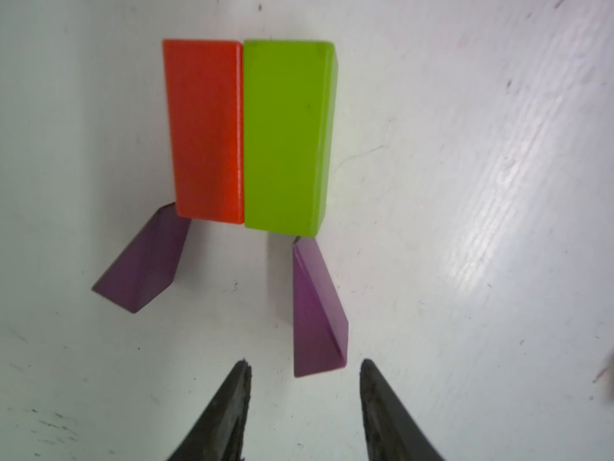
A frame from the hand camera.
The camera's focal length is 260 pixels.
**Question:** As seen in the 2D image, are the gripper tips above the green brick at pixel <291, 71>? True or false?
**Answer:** false

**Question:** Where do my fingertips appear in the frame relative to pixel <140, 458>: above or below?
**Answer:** above

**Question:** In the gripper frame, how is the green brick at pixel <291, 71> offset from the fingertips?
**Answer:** left 0.5 centimetres / up 9.2 centimetres / forward 3.1 centimetres

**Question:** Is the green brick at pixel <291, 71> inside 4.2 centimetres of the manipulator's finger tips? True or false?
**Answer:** false

